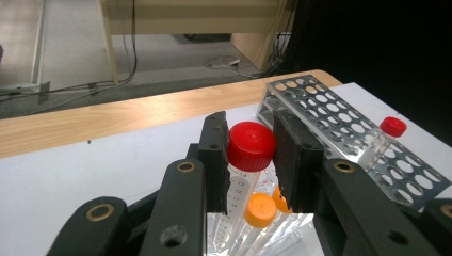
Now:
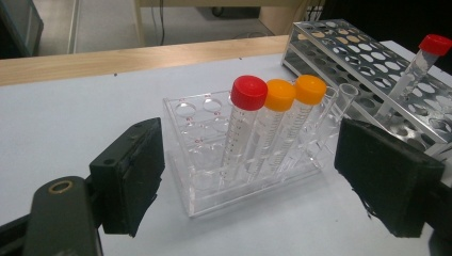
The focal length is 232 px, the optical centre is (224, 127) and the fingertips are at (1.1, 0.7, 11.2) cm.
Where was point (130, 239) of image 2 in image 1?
out of view
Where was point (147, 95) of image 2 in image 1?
[124, 165]
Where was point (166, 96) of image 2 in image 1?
[145, 165]
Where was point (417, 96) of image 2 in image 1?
[381, 164]
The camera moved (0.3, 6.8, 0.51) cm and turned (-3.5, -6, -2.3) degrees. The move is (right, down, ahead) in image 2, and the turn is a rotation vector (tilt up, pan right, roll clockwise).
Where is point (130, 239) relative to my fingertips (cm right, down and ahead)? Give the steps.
Match in image 1: out of view, so can't triangulate
Depth: about 18.5 cm
Right of the camera = (x - centre x) * depth / focal length = (130 - 224) * 18.5 / 232 = -7.5 cm
Down from the camera = (y - centre y) * depth / focal length = (239 - 127) * 18.5 / 232 = 8.9 cm
From the fingertips = (right, down, depth) - fingertips = (-7.5, 8.9, 18.5) - (1.1, 0.7, 11.2) = (-8.6, 8.2, 7.3) cm
Would closing now pinch that exact spot? no
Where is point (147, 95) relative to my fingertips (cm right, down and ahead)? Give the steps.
Match in image 1: (124, 165)
Lens distortion: small
Corrected for the turn = (124, 165) rotated by (3.5, 6, 2.3) degrees = (151, 146)
Parallax in y = 146 - 95 = 51 px
Pixels from centre = 146 - 127 = 19 px
Depth = (focal length * move down - pixels from centre * move ahead) / parallax = (232 * 6.8 - 19 * 0.51) / 51 = (1577.6 - 9.69) / 51 = 1567.91 / 51 = 30.7 cm
Right of the camera = (x - centre x) * depth / focal length = (147 - 224) * 30.7 / 232 = -10.2 cm
Down from the camera = (y - centre y) * depth / focal length = (95 - 127) * 30.7 / 232 = -4.2 cm
From the fingertips = (right, down, depth) - fingertips = (-10.2, -4.2, 30.7) - (1.1, 0.7, 11.2) = (-11.3, -4.9, 19.5) cm
Would closing now pinch that exact spot? no
